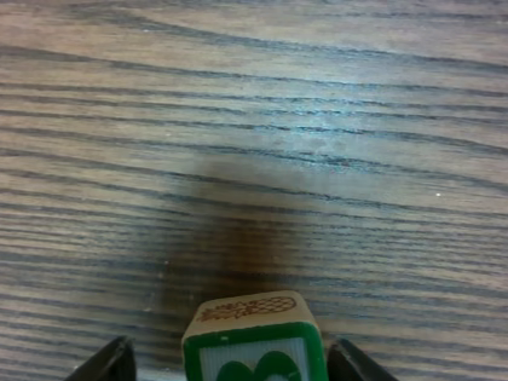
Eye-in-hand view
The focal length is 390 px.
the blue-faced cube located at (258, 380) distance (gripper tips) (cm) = 1.7
